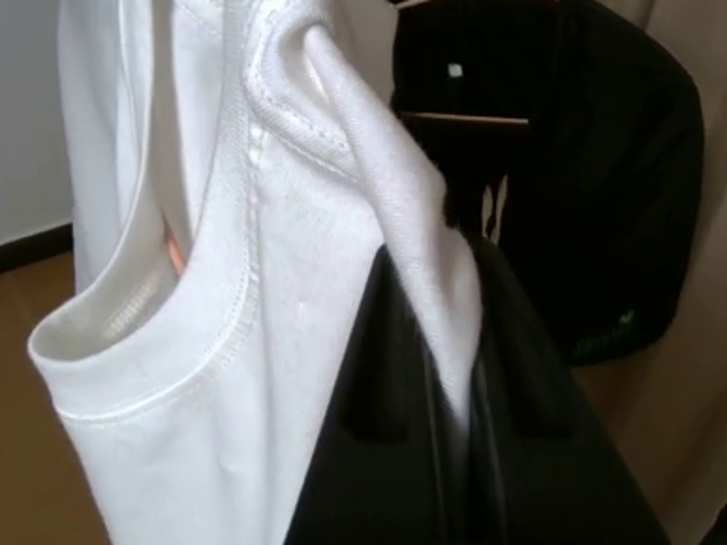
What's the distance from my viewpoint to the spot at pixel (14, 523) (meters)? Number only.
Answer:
1.23
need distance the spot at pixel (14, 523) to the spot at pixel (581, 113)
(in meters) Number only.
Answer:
1.30
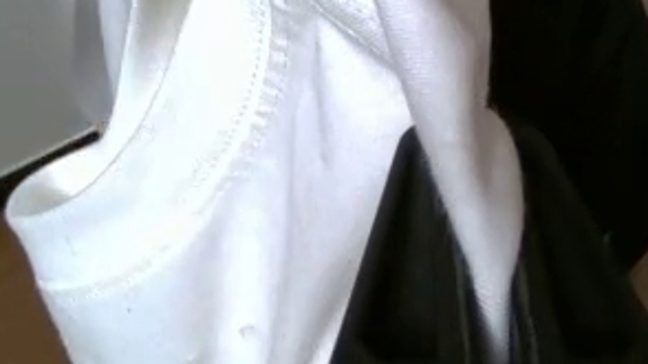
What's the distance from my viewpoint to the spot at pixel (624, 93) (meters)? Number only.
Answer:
0.59
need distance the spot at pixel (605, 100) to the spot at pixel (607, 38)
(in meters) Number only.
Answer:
0.06
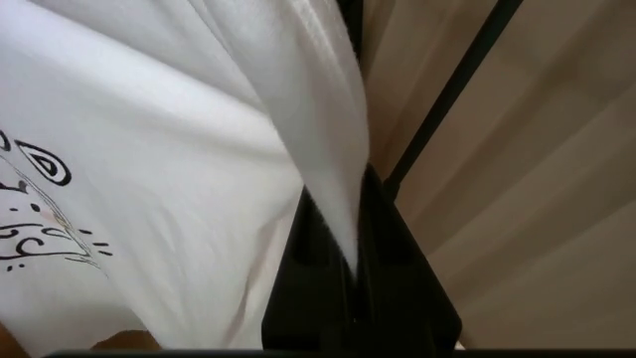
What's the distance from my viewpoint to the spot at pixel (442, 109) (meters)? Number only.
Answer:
0.38
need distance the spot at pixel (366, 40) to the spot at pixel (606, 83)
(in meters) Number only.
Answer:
0.48
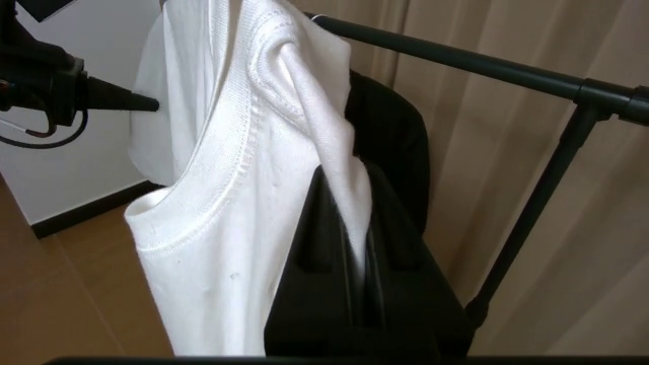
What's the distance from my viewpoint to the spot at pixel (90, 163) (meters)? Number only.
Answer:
1.55
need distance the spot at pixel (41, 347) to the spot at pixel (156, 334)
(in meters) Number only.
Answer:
0.40
